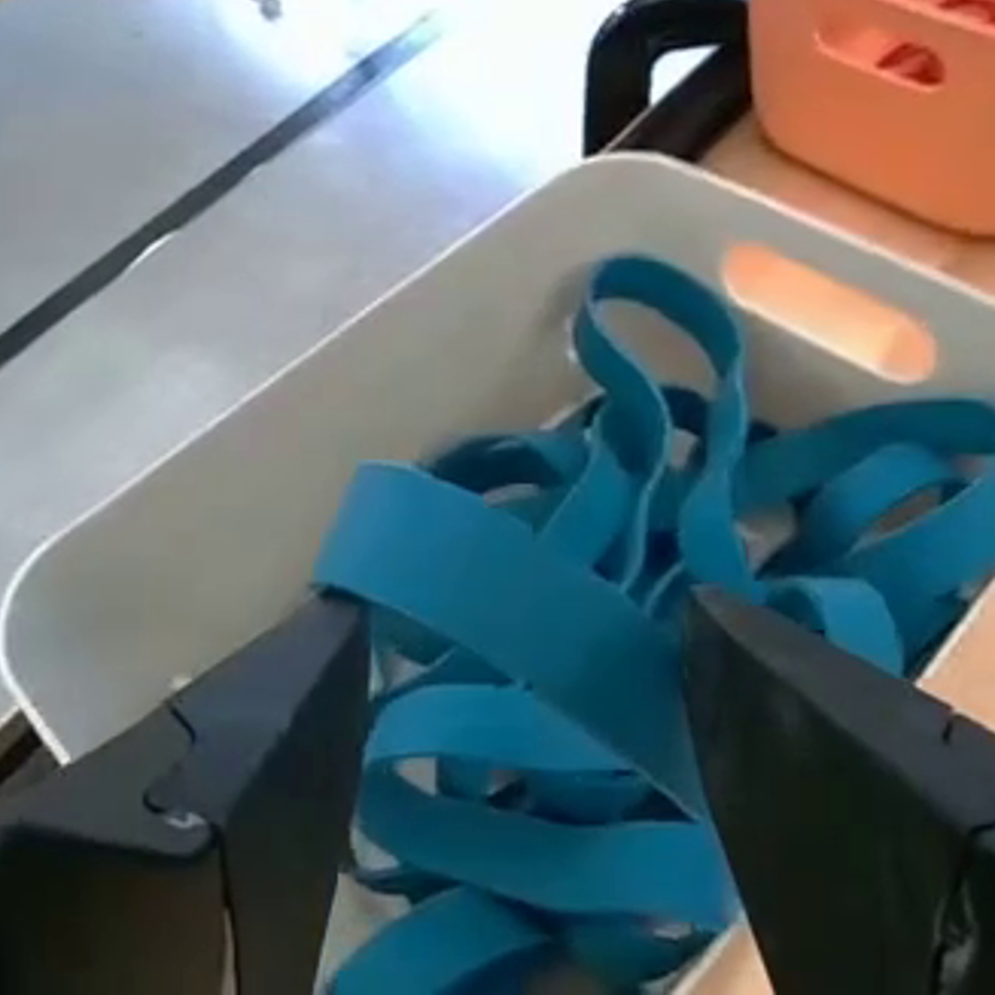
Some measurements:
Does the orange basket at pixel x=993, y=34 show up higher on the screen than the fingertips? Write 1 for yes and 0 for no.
1.

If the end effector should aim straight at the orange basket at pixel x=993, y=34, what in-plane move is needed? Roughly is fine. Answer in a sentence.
Go 0.15 metres right and 0.07 metres up.

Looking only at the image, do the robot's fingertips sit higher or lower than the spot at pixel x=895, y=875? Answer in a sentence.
In the image, the robot's fingertips appear higher than the spot at pixel x=895, y=875.

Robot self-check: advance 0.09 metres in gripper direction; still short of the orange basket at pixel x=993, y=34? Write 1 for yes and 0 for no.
1

